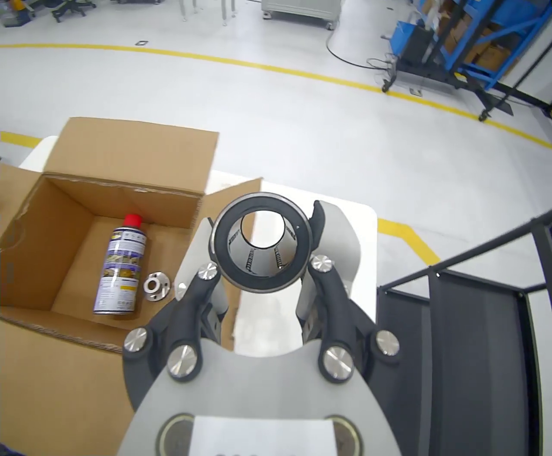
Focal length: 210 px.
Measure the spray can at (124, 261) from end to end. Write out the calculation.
Physical size ≈ 19.1 cm
Opposite edges: (112, 314), (135, 214)
Size in the image = √((135 − 112)² + (314 − 214)²) = 103 px
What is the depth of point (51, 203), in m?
0.359
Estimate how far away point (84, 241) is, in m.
0.440
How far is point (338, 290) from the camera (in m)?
0.076
